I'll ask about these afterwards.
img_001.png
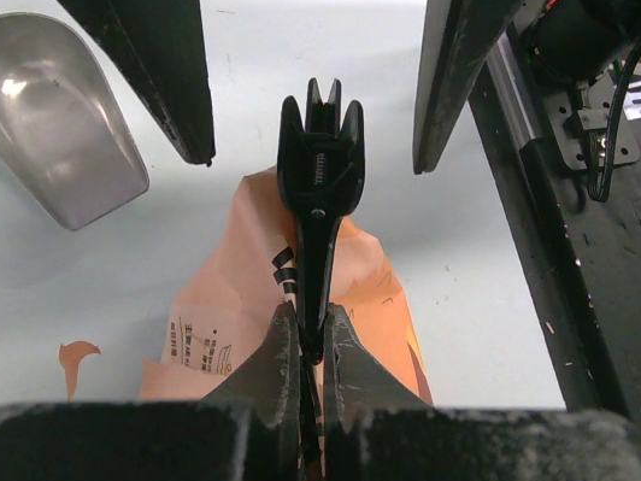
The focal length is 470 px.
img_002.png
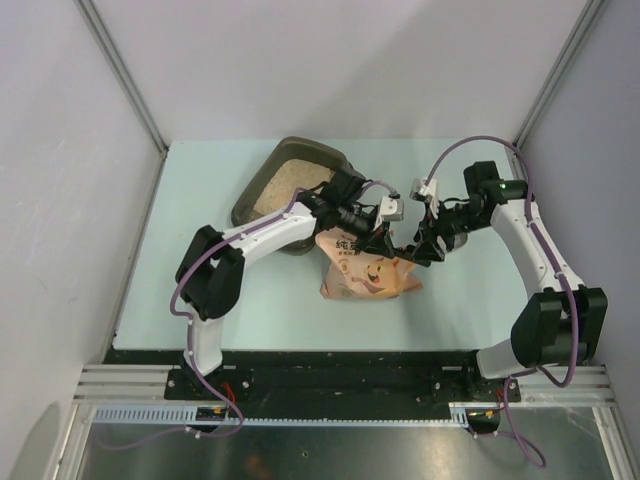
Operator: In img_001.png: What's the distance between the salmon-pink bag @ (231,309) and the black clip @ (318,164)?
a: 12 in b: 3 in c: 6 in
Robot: b
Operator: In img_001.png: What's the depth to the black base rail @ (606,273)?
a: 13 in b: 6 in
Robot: a
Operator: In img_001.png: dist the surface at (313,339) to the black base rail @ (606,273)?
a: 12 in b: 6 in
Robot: a
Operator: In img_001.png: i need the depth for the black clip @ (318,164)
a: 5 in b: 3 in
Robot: a
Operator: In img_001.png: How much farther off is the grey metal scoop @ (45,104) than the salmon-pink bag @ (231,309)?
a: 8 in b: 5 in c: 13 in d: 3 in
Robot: b
